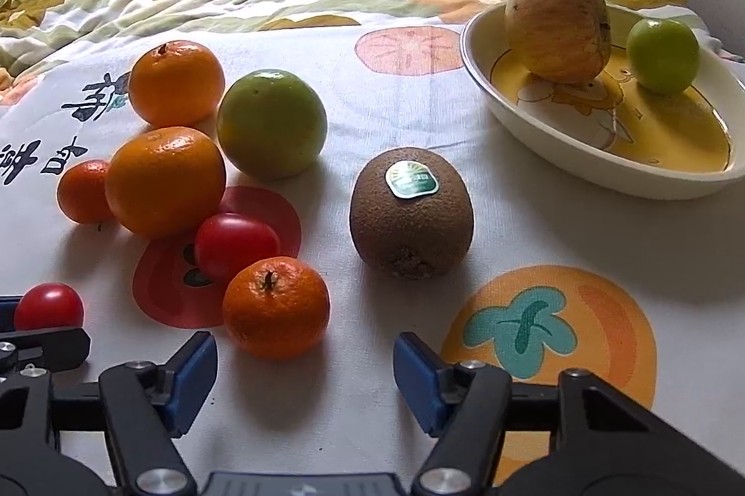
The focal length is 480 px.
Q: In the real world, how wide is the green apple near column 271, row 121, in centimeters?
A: It measures about 5.5 cm.
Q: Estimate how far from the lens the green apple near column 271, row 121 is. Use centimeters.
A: That's 22.0 cm.
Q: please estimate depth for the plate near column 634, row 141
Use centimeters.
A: 21.7 cm or so.
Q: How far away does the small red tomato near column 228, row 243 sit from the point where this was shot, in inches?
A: Maybe 7.6 in.
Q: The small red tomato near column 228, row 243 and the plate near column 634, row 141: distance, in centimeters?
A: Around 22.1 cm.
